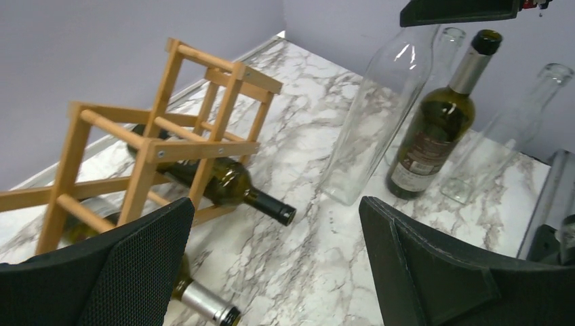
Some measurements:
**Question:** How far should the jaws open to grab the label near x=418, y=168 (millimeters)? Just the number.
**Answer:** 58

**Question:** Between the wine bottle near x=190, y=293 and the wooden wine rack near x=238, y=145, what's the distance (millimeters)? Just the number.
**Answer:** 201

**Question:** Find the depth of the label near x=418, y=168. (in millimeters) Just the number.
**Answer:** 450

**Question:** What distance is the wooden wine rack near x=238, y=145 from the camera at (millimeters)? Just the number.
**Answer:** 423

